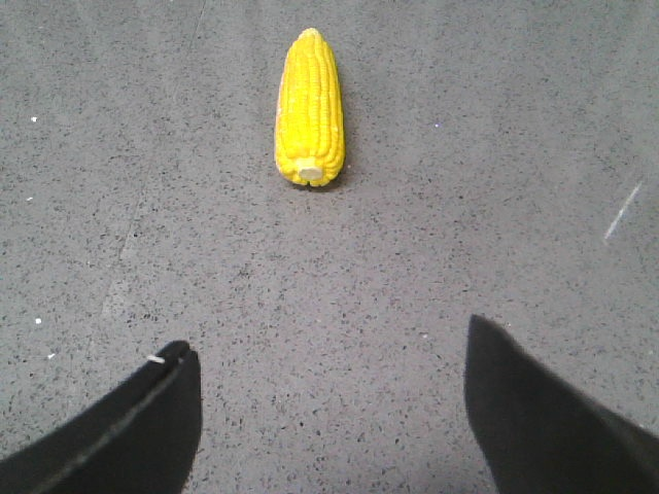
In this image, the depth of the spot at (622, 93) is roughly 46 cm.
Out of the spot at (295, 377) and the spot at (619, 137), closest to the camera is the spot at (295, 377).
The camera is separated from the spot at (115, 38) by 50 cm.
Of the two, the spot at (427, 306) and the spot at (126, 132), the one nearest the camera is the spot at (427, 306).
The estimated depth of the spot at (490, 180) from the camera is 39 cm.
distance from the spot at (490, 180) to the spot at (295, 377) is roughly 21 cm
The distance of the spot at (619, 137) from the spot at (427, 306) is about 24 cm.
